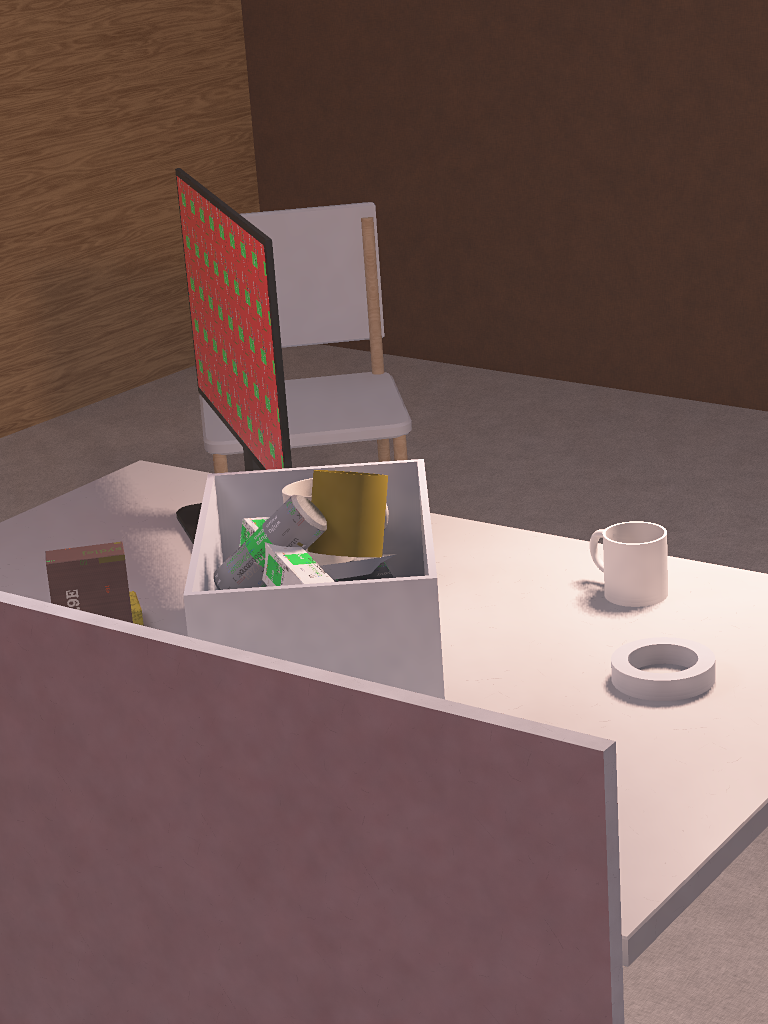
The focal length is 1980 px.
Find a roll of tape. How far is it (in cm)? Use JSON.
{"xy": [663, 682], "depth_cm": 210.1}
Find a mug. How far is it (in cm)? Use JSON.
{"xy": [633, 563], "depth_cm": 232.9}
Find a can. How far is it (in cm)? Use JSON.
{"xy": [277, 531], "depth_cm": 214.8}
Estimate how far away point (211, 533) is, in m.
2.29
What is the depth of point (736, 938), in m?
3.09
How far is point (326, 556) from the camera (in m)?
2.30
